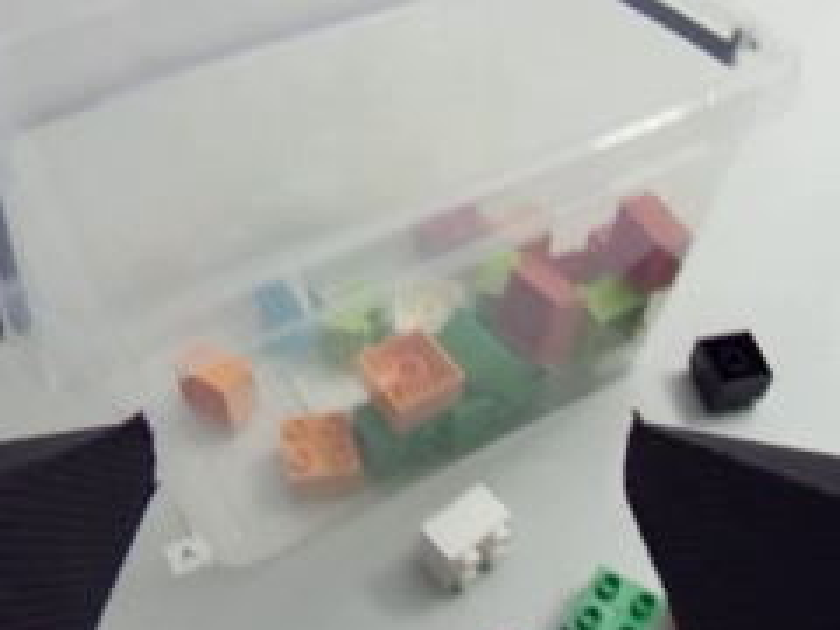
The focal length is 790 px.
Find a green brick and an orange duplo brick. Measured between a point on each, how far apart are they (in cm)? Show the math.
Green brick: at (617, 607), depth: about 27.0 cm
Orange duplo brick: at (407, 369), depth: about 26.3 cm
Offset in the image plane: about 12.6 cm
Depth offset = 27.0 - 26.3 = 0.7 cm
Total distance = sqrt(offset in the image plane^2 + depth offset^2) = sqrt(12.6^2 + 0.7^2) = 12.6 cm
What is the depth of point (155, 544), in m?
0.315
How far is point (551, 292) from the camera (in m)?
0.279
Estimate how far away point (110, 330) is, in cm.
17.6
